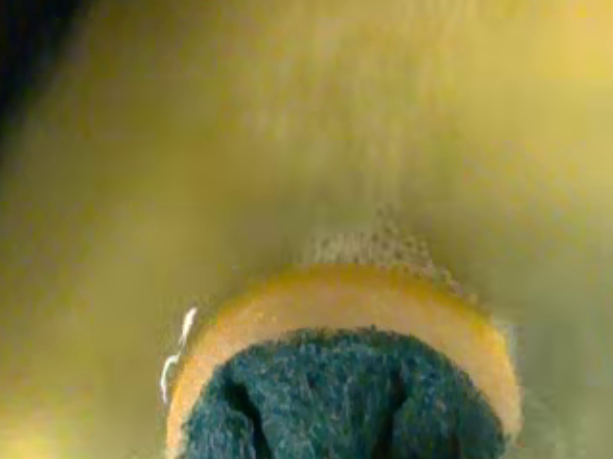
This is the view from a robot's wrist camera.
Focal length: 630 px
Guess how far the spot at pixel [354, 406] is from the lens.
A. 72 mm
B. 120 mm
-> A.
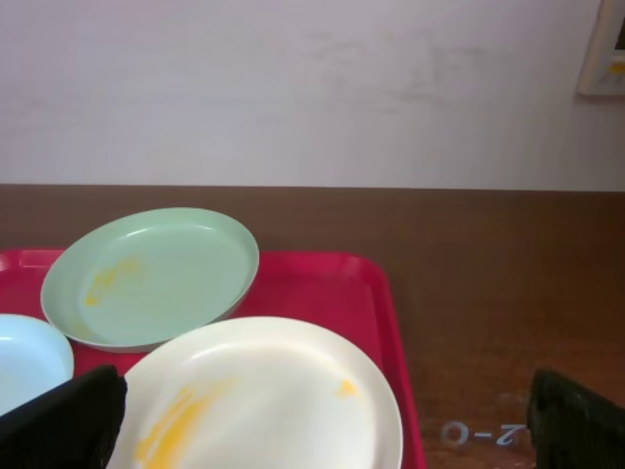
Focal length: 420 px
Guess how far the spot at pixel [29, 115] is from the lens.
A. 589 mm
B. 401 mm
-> A.
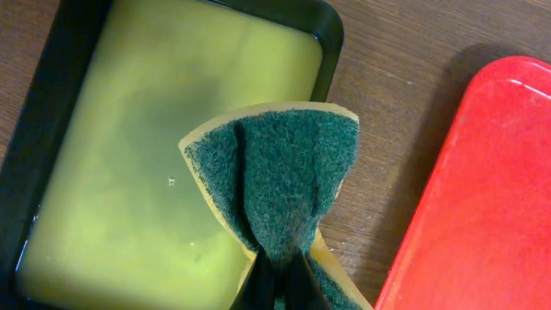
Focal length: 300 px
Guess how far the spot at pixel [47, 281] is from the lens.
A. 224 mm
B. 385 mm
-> A.
